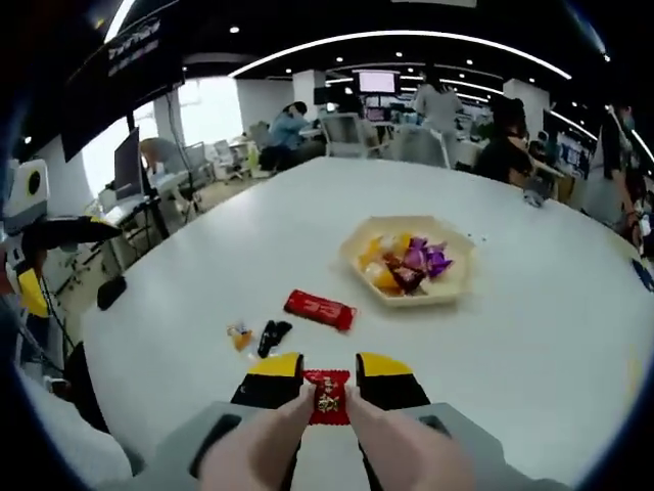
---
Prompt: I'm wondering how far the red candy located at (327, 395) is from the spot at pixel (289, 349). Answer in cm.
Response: 13.5 centimetres

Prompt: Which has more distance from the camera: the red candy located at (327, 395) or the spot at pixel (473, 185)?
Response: the spot at pixel (473, 185)

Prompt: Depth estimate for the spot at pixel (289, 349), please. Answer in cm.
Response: 21.6 centimetres

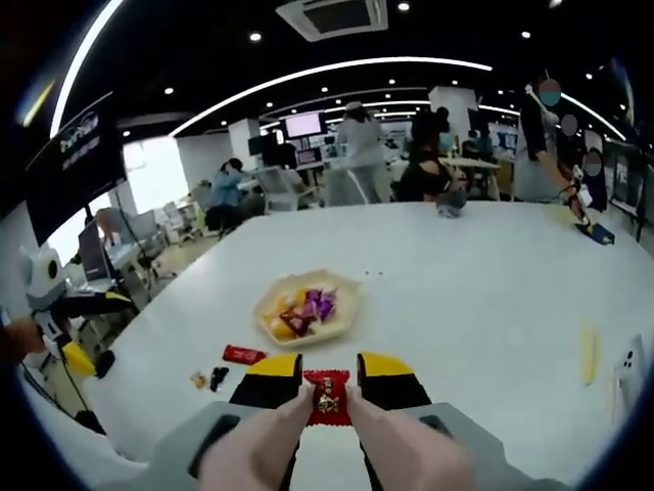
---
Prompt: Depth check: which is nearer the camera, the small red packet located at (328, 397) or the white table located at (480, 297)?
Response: the small red packet

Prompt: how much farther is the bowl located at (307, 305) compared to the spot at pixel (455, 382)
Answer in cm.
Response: 18.4 centimetres

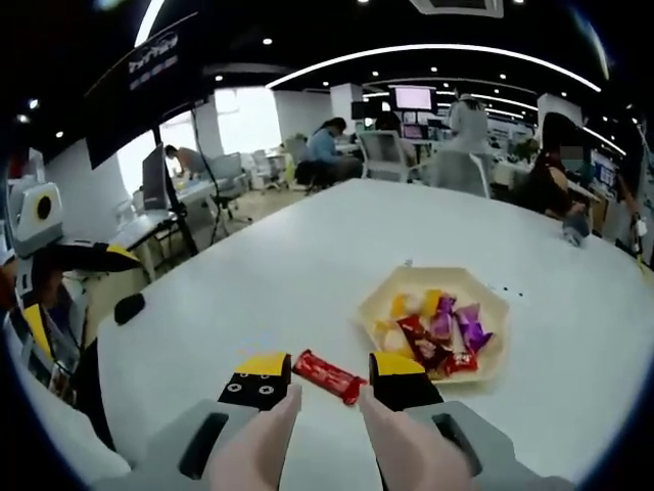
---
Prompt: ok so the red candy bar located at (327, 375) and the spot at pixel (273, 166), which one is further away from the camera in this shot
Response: the spot at pixel (273, 166)

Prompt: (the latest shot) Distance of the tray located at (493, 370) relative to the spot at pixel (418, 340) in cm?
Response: 10.3 centimetres

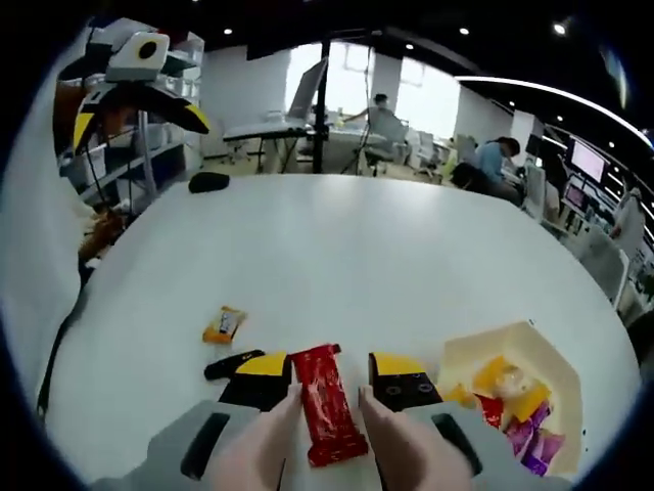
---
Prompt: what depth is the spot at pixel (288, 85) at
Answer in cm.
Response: 313.0 centimetres

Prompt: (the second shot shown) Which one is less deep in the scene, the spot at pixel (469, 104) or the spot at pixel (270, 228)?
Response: the spot at pixel (270, 228)

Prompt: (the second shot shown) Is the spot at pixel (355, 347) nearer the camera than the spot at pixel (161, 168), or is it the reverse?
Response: the spot at pixel (355, 347)

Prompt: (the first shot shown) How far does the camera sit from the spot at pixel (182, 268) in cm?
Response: 35.1 centimetres

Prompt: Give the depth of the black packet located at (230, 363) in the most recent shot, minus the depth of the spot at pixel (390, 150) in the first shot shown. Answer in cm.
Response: -152.2 centimetres

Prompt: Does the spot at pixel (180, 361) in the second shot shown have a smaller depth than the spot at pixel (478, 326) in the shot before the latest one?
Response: no

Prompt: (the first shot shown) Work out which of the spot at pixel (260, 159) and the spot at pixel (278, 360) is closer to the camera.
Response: the spot at pixel (278, 360)

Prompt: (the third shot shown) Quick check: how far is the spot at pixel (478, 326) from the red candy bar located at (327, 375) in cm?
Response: 19.2 centimetres

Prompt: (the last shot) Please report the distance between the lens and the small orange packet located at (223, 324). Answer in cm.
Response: 15.2 centimetres

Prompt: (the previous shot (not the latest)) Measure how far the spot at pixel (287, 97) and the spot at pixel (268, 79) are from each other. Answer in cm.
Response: 93.0 centimetres

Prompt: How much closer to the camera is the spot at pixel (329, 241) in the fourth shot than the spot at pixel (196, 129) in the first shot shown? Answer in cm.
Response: 329.6 centimetres

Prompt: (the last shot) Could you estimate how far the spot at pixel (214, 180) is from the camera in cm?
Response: 39.8 centimetres

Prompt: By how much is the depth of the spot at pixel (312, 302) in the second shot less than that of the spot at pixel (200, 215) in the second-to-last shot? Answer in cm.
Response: 176.5 centimetres

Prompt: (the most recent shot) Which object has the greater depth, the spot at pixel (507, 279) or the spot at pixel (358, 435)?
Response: the spot at pixel (507, 279)

